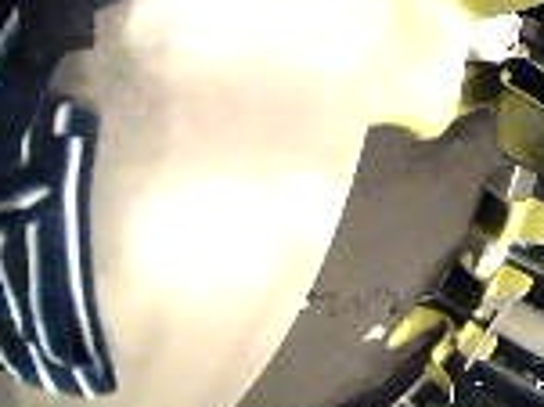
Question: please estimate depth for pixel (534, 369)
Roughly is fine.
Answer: 301 centimetres

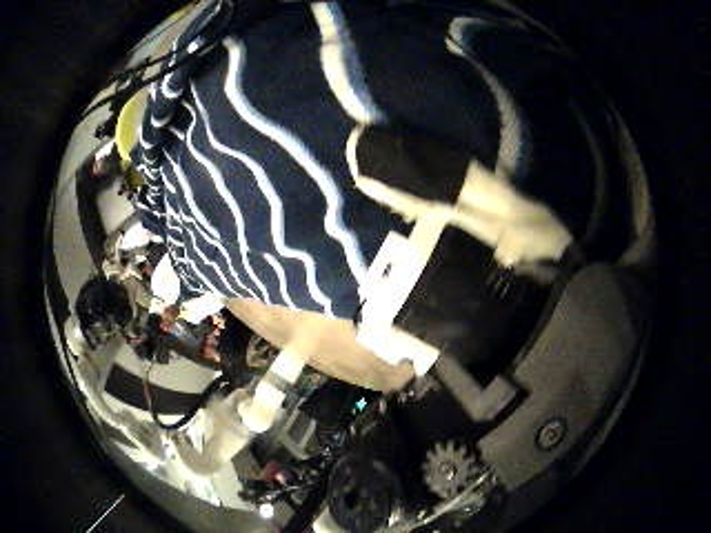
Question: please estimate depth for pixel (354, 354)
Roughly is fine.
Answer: 17 centimetres

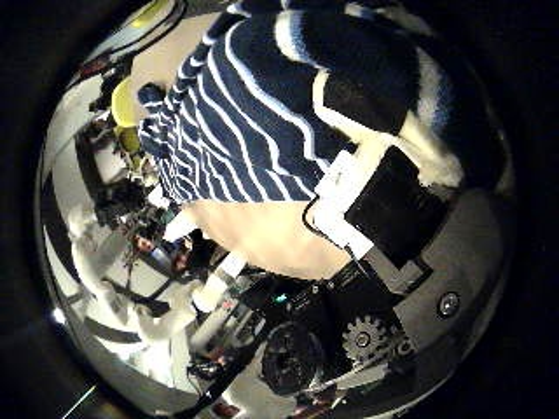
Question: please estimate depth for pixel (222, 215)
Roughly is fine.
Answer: 31 centimetres

